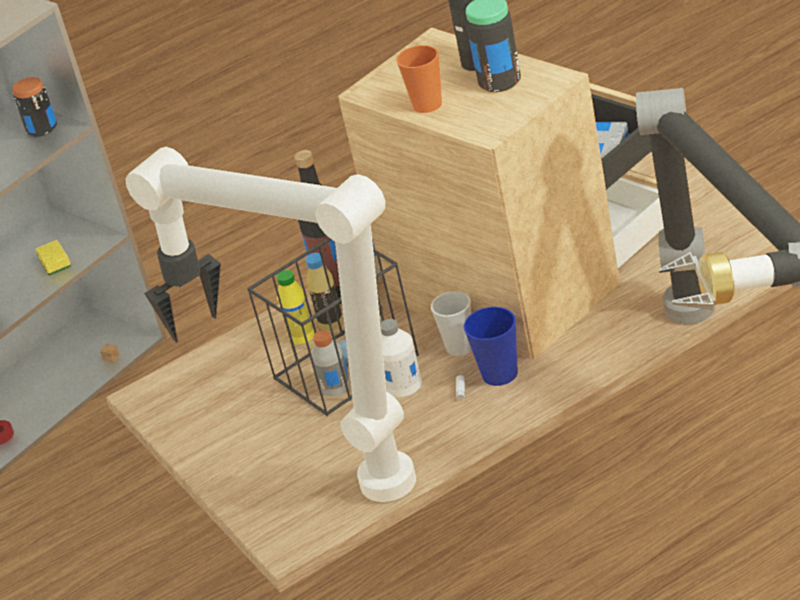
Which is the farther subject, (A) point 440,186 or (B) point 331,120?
(B) point 331,120

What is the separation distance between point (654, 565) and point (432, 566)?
1.526ft

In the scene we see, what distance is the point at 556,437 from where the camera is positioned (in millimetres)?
4555

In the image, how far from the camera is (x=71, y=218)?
501.8 cm

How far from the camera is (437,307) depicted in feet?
11.521

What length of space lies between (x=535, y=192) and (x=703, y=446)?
1286 millimetres

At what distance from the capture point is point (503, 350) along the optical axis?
133.43 inches

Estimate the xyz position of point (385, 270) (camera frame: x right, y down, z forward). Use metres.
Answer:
(-0.024, -0.049, 3.417)

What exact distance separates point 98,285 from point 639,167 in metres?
1.785

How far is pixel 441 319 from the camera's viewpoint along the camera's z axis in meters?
3.472

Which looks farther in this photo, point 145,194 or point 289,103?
point 289,103

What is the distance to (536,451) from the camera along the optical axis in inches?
178.40

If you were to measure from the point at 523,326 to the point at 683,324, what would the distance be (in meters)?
0.275

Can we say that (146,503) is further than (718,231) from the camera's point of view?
Yes

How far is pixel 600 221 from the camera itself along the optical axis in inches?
137.75

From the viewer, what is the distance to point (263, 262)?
5294 mm

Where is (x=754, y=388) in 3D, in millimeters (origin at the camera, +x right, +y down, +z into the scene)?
(784, 196, 4560)
